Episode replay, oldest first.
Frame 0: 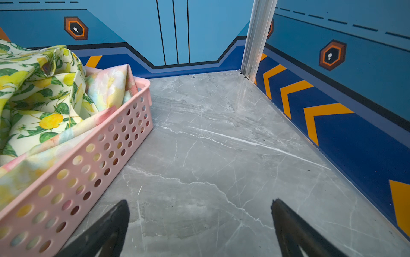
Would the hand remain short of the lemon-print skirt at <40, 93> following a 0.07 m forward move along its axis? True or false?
true
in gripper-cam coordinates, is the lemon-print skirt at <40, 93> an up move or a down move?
That's a move up.
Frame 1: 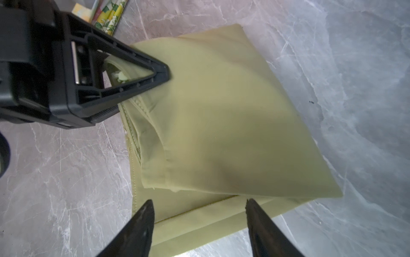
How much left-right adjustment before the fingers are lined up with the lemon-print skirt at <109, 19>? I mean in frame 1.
Approximately 0.176 m left.
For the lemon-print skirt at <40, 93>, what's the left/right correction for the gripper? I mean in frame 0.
My estimate is 0.218 m left.
